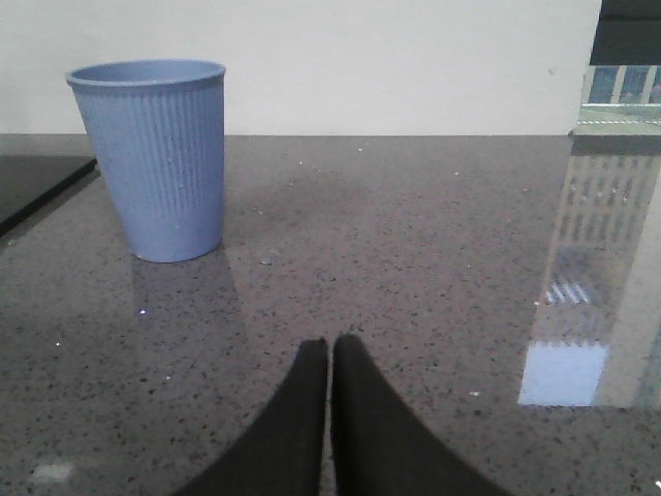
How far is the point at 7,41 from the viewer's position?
0.52m

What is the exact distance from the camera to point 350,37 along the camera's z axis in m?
0.51

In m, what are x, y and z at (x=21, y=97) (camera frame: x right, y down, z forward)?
(-0.337, -0.150, 0.549)

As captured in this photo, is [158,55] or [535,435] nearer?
[535,435]

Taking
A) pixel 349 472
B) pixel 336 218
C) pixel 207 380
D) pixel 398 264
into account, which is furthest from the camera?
pixel 336 218

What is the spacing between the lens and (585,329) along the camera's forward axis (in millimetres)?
247

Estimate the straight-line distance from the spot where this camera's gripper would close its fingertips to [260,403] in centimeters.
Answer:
9.8

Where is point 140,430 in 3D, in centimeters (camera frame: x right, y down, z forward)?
(-7.3, 7.3, 19.2)

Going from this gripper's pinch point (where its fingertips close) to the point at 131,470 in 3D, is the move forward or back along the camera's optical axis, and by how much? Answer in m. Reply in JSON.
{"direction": "forward", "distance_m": 0.059}

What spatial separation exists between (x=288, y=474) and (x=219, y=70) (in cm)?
25.2

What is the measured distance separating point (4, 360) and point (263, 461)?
0.21 m

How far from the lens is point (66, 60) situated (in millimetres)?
529

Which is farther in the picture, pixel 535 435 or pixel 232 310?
pixel 232 310

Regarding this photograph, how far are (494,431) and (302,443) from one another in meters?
0.14

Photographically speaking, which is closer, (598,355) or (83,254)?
(598,355)

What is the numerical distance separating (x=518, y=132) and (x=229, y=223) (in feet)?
1.13

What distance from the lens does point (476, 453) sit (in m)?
0.18

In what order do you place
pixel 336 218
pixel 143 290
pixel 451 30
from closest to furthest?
pixel 143 290, pixel 336 218, pixel 451 30

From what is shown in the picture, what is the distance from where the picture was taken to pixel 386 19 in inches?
19.57

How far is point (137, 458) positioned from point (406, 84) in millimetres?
441

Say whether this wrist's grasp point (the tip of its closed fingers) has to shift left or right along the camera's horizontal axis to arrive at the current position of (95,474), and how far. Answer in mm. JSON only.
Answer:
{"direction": "left", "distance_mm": 83}

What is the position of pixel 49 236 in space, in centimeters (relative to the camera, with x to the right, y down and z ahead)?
(-19.1, -0.1, 34.2)

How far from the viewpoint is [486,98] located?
1.732 feet

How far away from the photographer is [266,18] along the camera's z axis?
0.50 meters

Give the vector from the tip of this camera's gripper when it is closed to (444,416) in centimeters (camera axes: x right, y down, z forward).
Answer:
(4.2, 3.8, 8.0)

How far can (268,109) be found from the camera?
0.54 meters

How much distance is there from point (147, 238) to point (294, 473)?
10.11 inches
